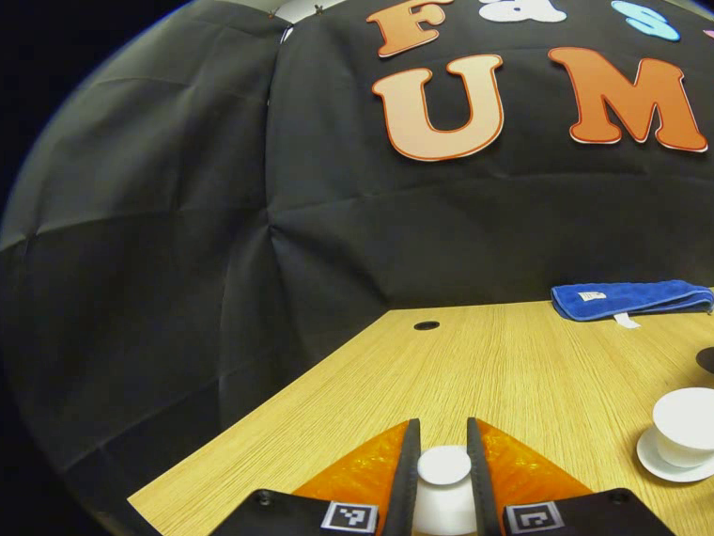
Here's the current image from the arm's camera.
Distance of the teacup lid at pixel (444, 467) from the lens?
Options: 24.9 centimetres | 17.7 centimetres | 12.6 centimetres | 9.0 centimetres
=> 9.0 centimetres
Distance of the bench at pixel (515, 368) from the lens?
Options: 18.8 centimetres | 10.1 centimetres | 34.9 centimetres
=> 34.9 centimetres
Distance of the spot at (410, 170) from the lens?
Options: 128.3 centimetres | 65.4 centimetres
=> 65.4 centimetres
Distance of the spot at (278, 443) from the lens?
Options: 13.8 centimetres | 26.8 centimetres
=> 26.8 centimetres
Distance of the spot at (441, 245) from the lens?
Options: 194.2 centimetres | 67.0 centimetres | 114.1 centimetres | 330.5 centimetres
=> 67.0 centimetres
